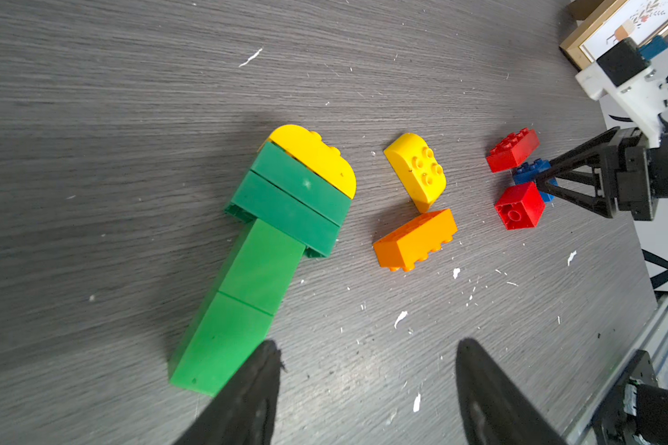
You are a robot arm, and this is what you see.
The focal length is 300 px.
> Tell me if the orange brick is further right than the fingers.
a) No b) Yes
b
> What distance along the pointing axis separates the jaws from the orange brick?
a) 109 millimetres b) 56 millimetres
a
